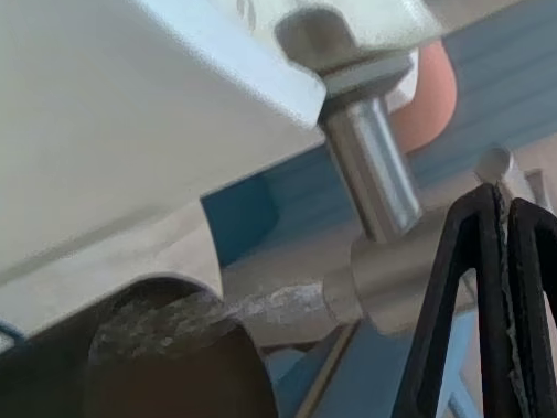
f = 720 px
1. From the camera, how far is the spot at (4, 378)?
about 8.0 inches
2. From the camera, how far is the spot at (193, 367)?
about 9.0 inches
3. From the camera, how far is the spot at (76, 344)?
about 7.6 inches
